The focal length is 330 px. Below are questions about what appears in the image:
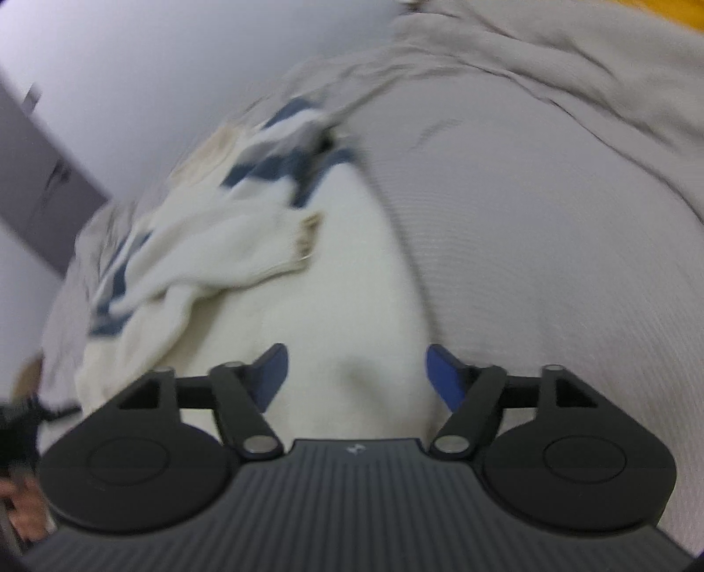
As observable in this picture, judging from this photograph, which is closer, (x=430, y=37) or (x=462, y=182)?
(x=462, y=182)

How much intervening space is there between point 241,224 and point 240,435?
11.10 inches

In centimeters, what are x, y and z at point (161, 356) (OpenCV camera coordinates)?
(-18.8, 7.6, 26.4)

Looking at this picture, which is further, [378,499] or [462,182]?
[462,182]

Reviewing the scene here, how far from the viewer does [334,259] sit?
250mm

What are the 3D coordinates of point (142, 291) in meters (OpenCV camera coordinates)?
(-0.262, 0.019, 0.334)

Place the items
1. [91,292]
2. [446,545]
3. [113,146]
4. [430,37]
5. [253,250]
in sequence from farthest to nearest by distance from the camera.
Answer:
[113,146], [91,292], [430,37], [253,250], [446,545]

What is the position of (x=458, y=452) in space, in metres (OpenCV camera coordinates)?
(0.019, 0.034, 0.054)

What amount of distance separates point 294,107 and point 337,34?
817 millimetres

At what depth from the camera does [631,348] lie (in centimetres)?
12.1

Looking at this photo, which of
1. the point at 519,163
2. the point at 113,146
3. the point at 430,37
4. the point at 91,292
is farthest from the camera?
the point at 113,146

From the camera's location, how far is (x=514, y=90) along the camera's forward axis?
30.1cm

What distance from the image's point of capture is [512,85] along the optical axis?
12.16 inches

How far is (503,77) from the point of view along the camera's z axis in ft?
1.07

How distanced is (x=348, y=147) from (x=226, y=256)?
0.17m

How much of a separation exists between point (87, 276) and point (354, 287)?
79.0 cm

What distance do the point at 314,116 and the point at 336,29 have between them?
2.884ft

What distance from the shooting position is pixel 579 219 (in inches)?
7.16

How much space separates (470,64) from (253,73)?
0.91m

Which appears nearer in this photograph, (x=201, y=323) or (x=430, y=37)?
(x=201, y=323)

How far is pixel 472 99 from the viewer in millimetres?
320

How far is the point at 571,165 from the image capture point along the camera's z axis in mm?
211

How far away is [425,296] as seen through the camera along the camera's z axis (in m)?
0.21
